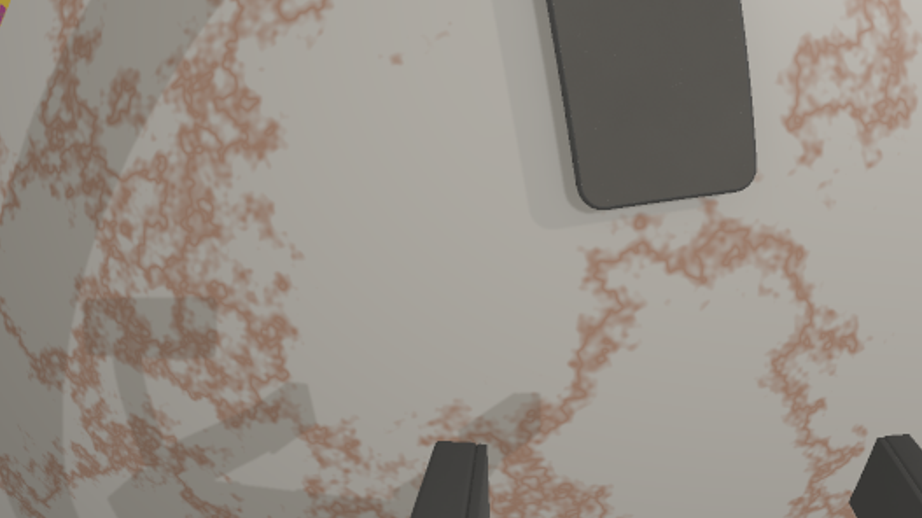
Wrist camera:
Please find the distance between the phone seen at x=648, y=42 and the gripper's fingertips.
a. 7 cm b. 32 cm c. 68 cm d. 15 cm
d
On which side, left or right, of the fingers is the spot at pixel x=480, y=23?
a. right b. left
b
Give the distance from the end effector fingertips to the spot at pixel x=679, y=153.
a. 6 cm b. 27 cm c. 13 cm d. 3 cm
c
What's the distance from my viewpoint to the spot at pixel x=480, y=23?
a. 19 cm b. 13 cm
a
